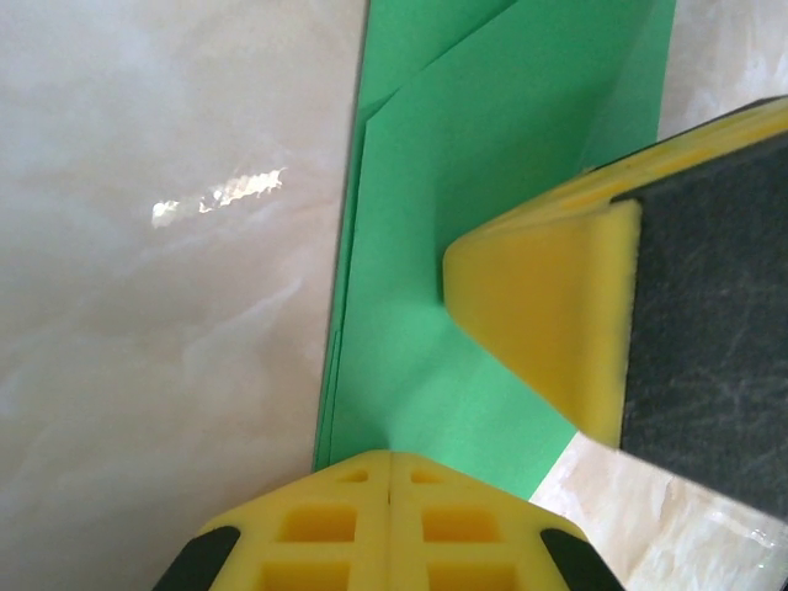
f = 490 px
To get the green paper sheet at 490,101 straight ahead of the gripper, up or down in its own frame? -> Up.
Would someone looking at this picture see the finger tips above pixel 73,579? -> Yes.
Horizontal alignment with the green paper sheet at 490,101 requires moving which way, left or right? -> Right.
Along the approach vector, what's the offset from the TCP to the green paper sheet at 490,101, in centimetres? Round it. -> 3cm.
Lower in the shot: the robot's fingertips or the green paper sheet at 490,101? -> The robot's fingertips.
